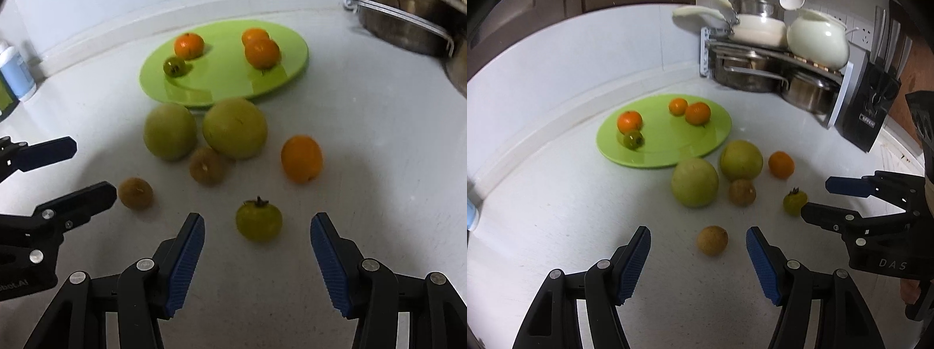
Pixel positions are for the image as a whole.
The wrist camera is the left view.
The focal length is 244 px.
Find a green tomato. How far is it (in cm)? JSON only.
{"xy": [259, 221], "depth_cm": 14.5}
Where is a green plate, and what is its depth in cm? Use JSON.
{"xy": [285, 78], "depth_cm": 24.5}
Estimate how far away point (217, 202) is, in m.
0.18
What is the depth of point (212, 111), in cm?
18.4
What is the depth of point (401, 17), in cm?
25.8
